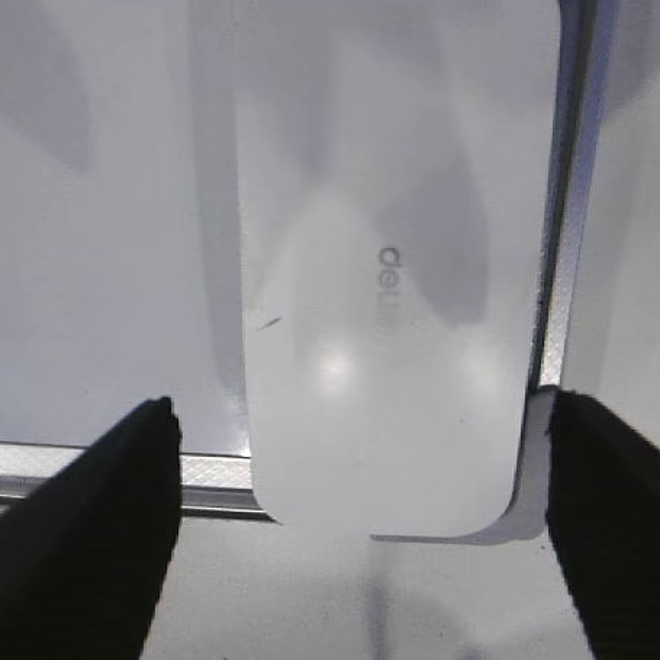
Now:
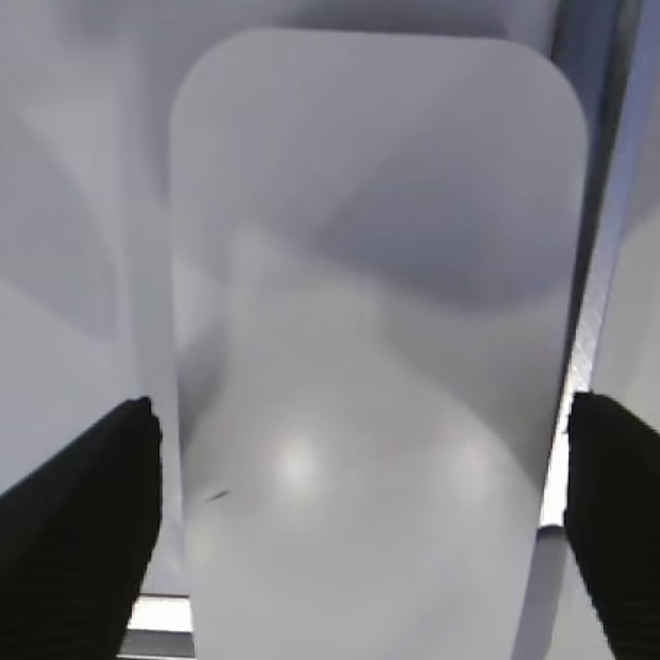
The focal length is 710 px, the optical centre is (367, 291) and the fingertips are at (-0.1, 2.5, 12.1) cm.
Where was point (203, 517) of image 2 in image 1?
[260, 343]
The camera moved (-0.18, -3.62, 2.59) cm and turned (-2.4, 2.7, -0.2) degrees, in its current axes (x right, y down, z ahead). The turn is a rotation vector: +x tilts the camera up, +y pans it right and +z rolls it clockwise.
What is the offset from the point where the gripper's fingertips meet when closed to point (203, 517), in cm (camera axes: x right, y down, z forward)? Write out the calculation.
Same point in image 1: (260, 343)
Lens distortion: small
Corrected for the turn = (260, 343) rotated by (2.4, -2.7, 0.2) degrees = (226, 313)
Parallax in y = 313 - 517 = -204 px
Pixels from centre = 313 - 291 = 22 px
Depth = (focal length · move down - pixels from centre · move ahead) / parallax = (710 · (-3.62) - 22 · 2.59) / (-204) = (-2570.2 - 56.98) / (-204) = -2627.18 / (-204) = 12.9 cm
Right of the camera = (x - centre x) · depth / focal length = (203 - 367) · 12.9 / 710 = -3.0 cm
Down from the camera = (y - centre y) · depth / focal length = (517 - 291) · 12.9 / 710 = 4.1 cm
From the fingertips = (right, down, depth) - fingertips = (-3.0, 4.1, 12.9) - (-0.1, 2.5, 12.1) = (-2.9, 1.6, 0.8) cm
Is that point where the fingertips would close? maybe
